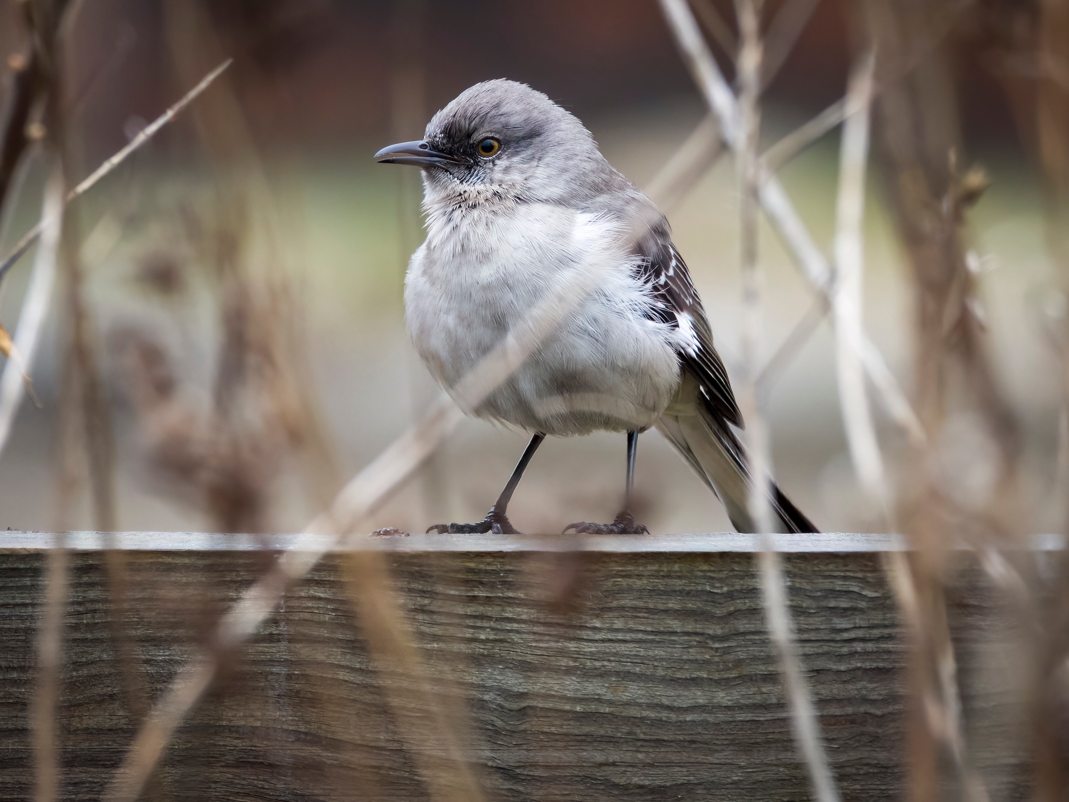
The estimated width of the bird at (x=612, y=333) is 64mm.
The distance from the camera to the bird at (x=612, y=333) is 329mm.
